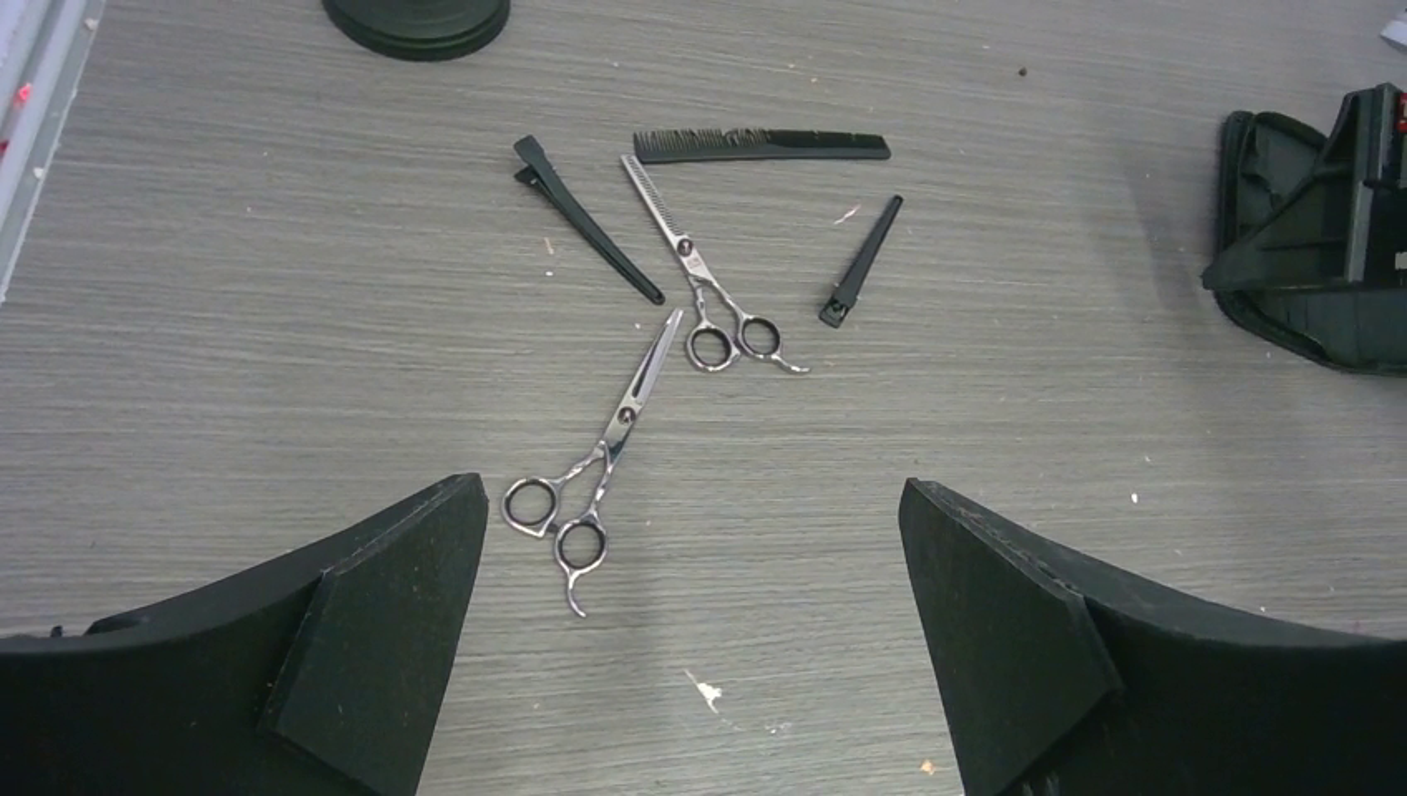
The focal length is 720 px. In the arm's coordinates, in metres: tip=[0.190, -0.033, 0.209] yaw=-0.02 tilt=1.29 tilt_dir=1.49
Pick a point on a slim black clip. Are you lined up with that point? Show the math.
Slim black clip: pixel (837, 307)
Going straight down, the gripper lands at: (601, 609)
Error right in the picture: about 0.126 m
Error up in the picture: about 0.171 m
Picture right, in the arm's axes = (cos(yaw), sin(yaw)) = (cos(-0.02), sin(-0.02)) = (1.000, -0.020)
Picture up, in the arm's axes = (-sin(yaw), cos(yaw)) = (0.020, 1.000)
Move = error right * picture right + error up * picture up = 0.126 * (1.000, -0.020) + 0.171 * (0.020, 1.000) = (0.129, 0.168) m
Target = tip + move = (0.190, -0.033) + (0.129, 0.168) = (0.319, 0.135) m
Length of the move = sqrt(0.129^2 + 0.168^2) = 0.212 m
Lined up (within 0.02 m)? 0.212 >= 0.02, so no
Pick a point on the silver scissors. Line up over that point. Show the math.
Silver scissors: pixel (701, 277)
Going straight down, the gripper lands at: (601, 609)
Error right in the picture: about 0.045 m
Error up in the picture: about 0.182 m
Picture right, in the arm's axes = (cos(yaw), sin(yaw)) = (cos(-0.02), sin(-0.02)) = (1.000, -0.020)
Picture up, in the arm's axes = (-sin(yaw), cos(yaw)) = (0.020, 1.000)
Move = error right * picture right + error up * picture up = 0.045 * (1.000, -0.020) + 0.182 * (0.020, 1.000) = (0.049, 0.181) m
Target = tip + move = (0.190, -0.033) + (0.049, 0.181) = (0.239, 0.148) m
Length of the move = sqrt(0.049^2 + 0.181^2) = 0.188 m
Lined up before moving (within 0.02 m)? 0.188 >= 0.02, so no
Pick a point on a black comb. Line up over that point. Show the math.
Black comb: pixel (661, 145)
Going straight down, the gripper lands at: (601, 609)
Error right in the picture: about 0.021 m
Error up in the picture: about 0.272 m
Picture right, in the arm's axes = (cos(yaw), sin(yaw)) = (cos(-0.02), sin(-0.02)) = (1.000, -0.020)
Picture up, in the arm's axes = (-sin(yaw), cos(yaw)) = (0.020, 1.000)
Move = error right * picture right + error up * picture up = 0.021 * (1.000, -0.020) + 0.272 * (0.020, 1.000) = (0.026, 0.272) m
Target = tip + move = (0.190, -0.033) + (0.026, 0.272) = (0.216, 0.239) m
Length of the move = sqrt(0.026^2 + 0.272^2) = 0.273 m
Lined up before moving (within 0.02 m)? 0.273 >= 0.02, so no
